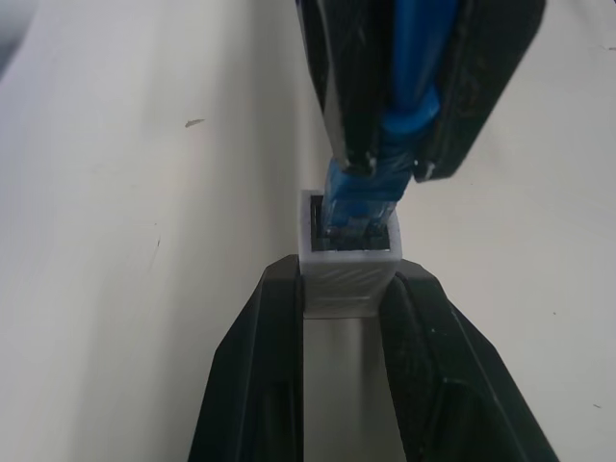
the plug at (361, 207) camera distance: 68 mm.
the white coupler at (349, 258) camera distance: 76 mm.
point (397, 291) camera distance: 77 mm.
